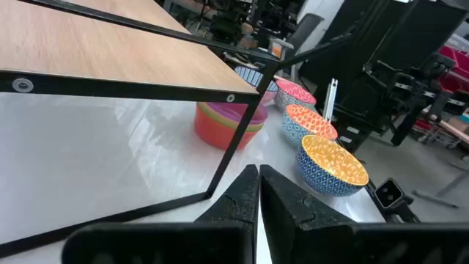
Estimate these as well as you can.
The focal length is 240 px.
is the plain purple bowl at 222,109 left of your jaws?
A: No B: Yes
B
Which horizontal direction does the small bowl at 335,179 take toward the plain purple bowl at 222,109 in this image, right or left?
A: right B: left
B
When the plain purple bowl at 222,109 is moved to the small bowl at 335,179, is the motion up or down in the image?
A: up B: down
B
